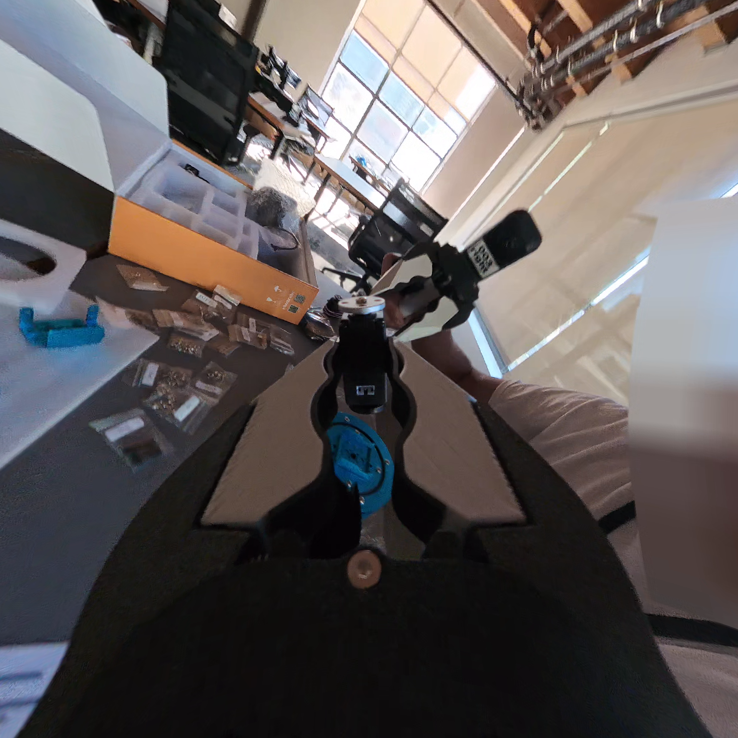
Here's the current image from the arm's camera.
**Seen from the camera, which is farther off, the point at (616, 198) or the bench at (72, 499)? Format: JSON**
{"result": "point at (616, 198)"}

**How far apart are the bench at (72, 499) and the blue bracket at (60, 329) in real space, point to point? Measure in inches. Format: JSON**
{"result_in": 6.2}

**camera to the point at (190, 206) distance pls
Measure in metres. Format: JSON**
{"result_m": 0.573}

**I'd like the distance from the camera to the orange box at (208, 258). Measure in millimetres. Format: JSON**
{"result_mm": 456}

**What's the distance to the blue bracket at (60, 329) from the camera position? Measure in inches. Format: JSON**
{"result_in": 11.4}

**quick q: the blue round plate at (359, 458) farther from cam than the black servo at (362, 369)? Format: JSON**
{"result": true}

